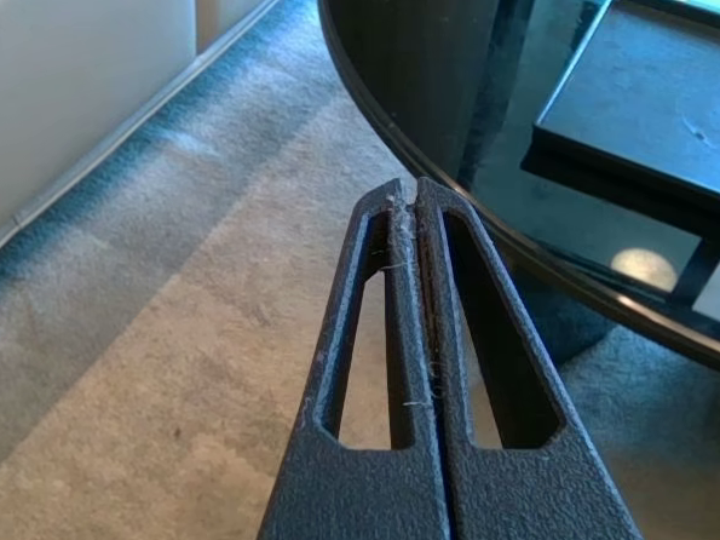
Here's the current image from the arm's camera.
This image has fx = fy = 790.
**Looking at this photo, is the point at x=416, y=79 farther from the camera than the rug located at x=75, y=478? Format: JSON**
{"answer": false}

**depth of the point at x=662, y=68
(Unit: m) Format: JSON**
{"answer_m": 0.653}

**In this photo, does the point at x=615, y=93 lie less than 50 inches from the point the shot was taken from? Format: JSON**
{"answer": true}

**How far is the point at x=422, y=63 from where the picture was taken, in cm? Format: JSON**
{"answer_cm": 64.6}

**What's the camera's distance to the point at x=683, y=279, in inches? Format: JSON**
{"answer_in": 20.0}

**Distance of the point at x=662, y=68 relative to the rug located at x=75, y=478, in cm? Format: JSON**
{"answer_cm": 70.8}

